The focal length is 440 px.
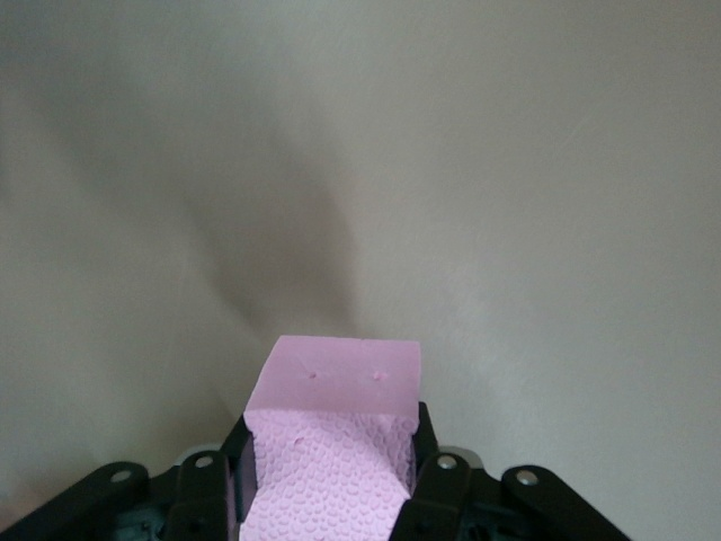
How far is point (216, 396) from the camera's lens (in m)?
0.28

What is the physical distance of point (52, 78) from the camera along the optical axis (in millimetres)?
229

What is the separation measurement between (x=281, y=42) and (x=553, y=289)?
0.700 feet

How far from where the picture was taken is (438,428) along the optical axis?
296mm

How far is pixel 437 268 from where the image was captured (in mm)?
266

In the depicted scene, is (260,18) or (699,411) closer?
(260,18)

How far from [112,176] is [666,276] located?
0.34 metres

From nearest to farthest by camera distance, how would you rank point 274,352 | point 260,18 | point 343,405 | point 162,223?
point 343,405 → point 274,352 → point 260,18 → point 162,223

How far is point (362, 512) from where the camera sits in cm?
14.7

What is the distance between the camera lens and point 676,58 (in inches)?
9.40

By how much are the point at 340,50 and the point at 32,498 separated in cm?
35.5

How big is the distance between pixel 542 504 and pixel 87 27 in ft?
0.94

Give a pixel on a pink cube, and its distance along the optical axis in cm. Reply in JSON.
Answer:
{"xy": [331, 445], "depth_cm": 14.0}

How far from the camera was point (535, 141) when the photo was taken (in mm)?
248

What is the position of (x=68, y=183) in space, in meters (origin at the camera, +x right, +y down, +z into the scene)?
(-0.166, -0.052, 0.243)

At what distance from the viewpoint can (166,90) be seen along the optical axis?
9.16 inches

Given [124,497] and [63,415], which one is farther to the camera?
[63,415]

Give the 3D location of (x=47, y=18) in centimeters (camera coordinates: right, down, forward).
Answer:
(-16.1, -13.1, 22.2)
